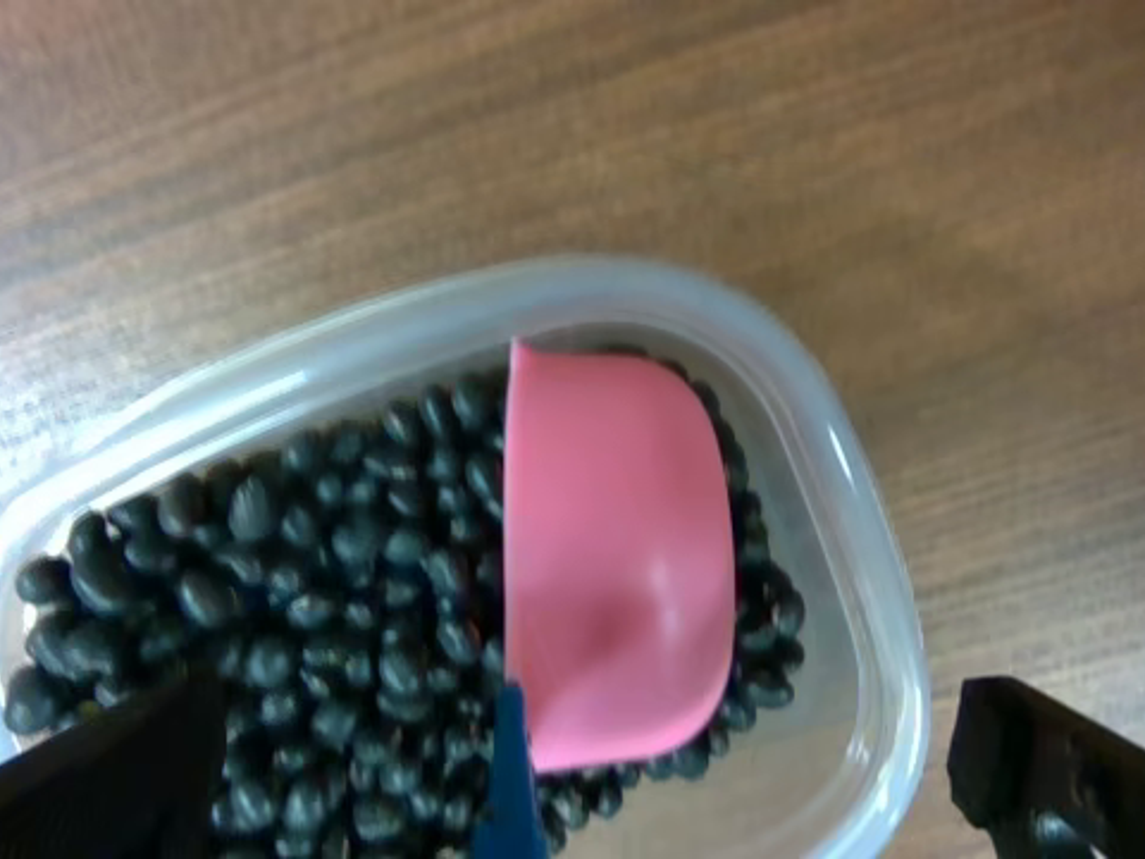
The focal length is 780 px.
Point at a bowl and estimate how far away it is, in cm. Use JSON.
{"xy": [807, 795], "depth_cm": 20.3}
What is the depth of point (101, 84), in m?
0.19
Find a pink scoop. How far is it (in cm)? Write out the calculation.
Position in the image: (616, 521)
Edge pixels: (504, 555), (731, 555)
Size in the image = 731 - 504 = 227 px
True size ≈ 3.6 cm
Depth = focal length · true size / size in the image = 780 · 3.6 / 227 = 12.4 cm
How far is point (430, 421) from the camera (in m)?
0.15
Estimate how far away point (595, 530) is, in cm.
12.1
